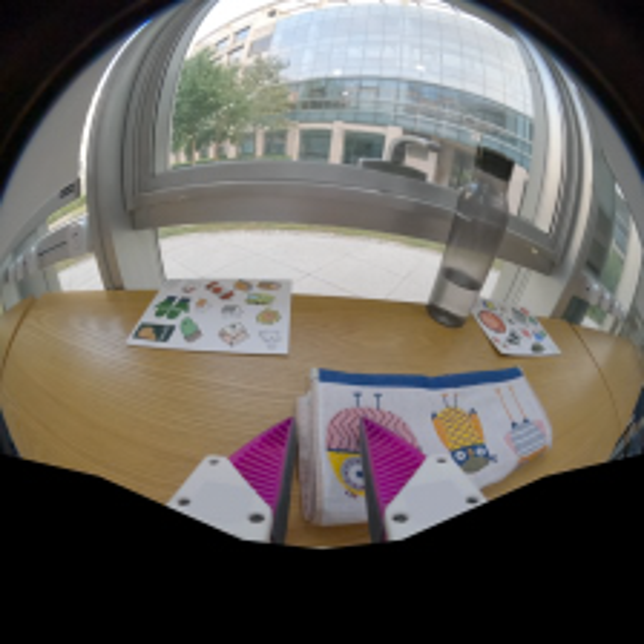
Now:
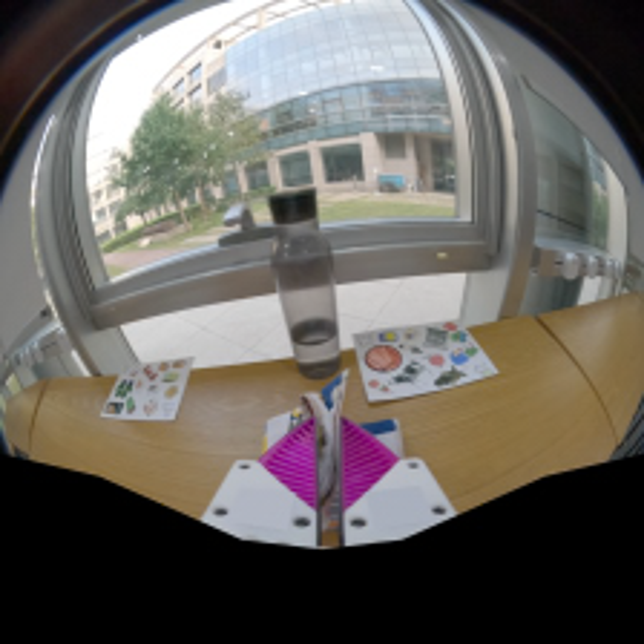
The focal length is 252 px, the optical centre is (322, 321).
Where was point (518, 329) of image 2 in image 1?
[563, 328]
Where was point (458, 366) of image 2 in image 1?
[540, 341]
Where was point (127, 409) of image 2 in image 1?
[184, 335]
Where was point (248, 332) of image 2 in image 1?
hidden
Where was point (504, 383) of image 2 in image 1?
[565, 362]
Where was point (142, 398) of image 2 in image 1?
[212, 321]
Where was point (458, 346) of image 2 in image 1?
[534, 327]
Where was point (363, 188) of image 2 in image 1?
hidden
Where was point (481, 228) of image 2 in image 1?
[553, 241]
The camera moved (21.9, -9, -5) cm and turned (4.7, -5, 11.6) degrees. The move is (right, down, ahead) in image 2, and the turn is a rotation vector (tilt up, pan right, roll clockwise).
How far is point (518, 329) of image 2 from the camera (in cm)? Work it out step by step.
Match in image 1: (563, 328)
Lens distortion: too large to triangulate
Depth by eye ≈ 38.0 cm
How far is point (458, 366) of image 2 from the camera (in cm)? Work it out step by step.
Match in image 1: (540, 341)
Lens distortion: too large to triangulate
Depth by eye ≈ 33.9 cm
